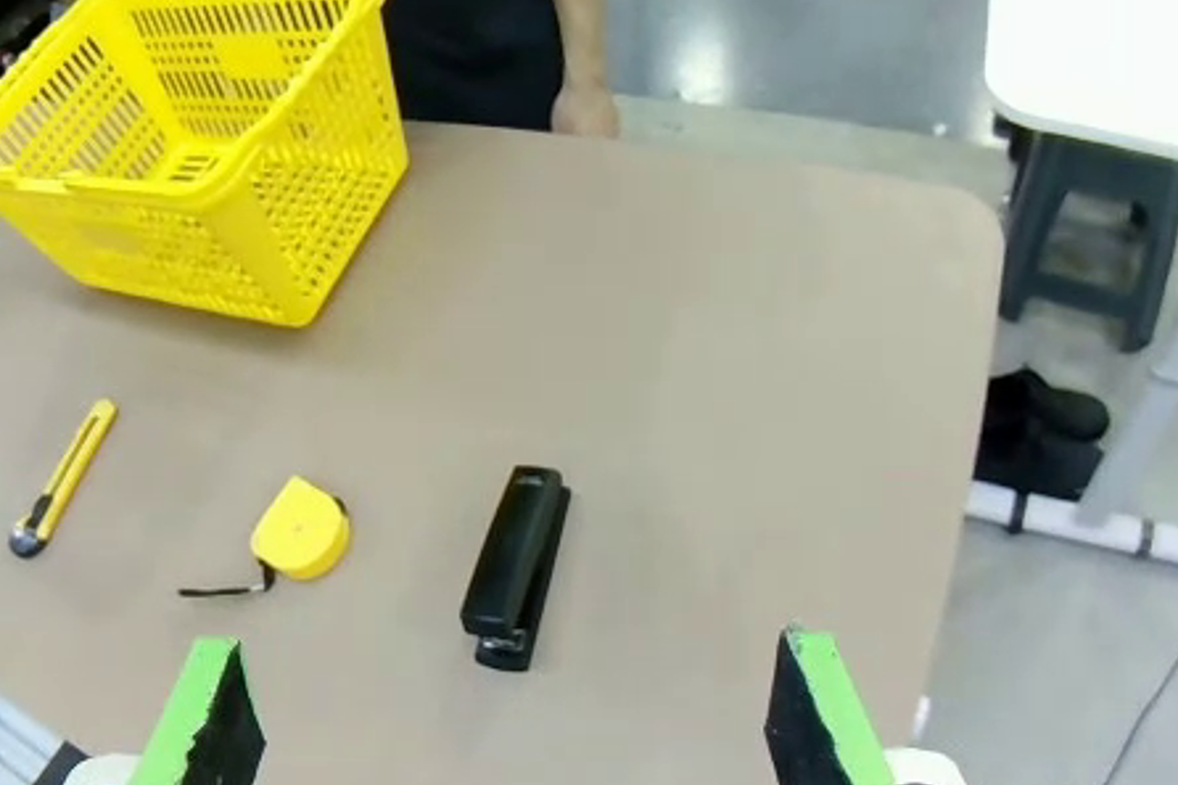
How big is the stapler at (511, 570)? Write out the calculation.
Real size: about 11.9 cm
Opposite edges: (488, 664), (537, 467)
Apparent size = sqrt((537 - 488)^2 + (664 - 467)^2) = 203 px
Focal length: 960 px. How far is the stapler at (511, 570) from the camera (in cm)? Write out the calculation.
Distance from the camera = focal length * real size / apparent size = 960 * 11.9 / 203 = 56.3 cm
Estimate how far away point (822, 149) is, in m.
1.983
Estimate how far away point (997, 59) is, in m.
0.742
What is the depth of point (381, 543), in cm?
60.8
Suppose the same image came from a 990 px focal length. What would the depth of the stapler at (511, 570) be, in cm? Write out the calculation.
Distance from the camera = focal length * real size / apparent size = 990 * 11.9 / 203 = 58.0 cm
